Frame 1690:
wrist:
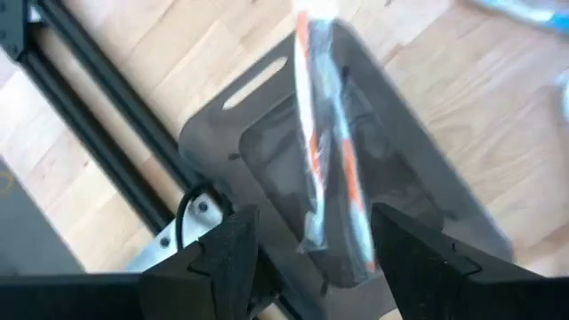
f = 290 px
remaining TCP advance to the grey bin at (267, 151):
6.3 in
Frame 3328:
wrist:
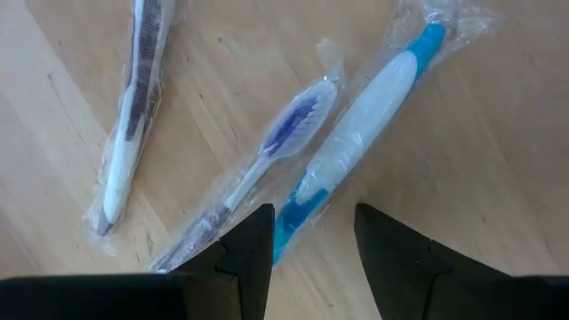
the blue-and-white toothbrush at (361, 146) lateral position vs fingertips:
right by 0.6 in
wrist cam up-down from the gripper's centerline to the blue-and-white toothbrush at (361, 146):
up by 1.1 in
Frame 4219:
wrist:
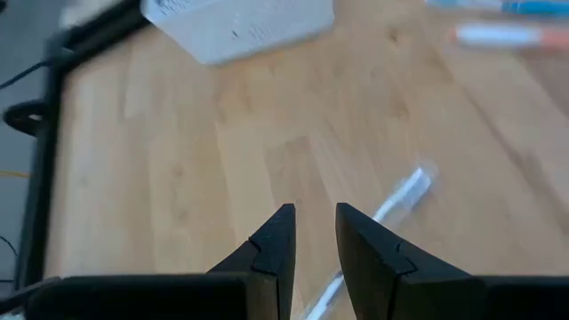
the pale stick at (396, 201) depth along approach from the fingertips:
4.2 in
